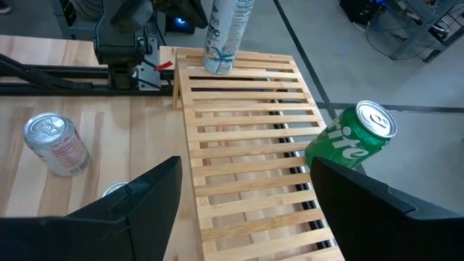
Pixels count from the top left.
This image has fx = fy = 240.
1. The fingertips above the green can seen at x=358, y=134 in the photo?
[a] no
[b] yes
a
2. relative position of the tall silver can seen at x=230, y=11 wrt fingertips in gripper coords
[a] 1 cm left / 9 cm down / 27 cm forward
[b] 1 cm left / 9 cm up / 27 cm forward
b
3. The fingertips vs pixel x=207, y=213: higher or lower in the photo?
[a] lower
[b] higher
b
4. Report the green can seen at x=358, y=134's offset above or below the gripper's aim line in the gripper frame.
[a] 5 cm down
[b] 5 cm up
a
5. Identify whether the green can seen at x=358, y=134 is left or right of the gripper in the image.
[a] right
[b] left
a
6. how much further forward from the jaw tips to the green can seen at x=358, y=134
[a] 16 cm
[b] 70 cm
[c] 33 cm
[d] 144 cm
a
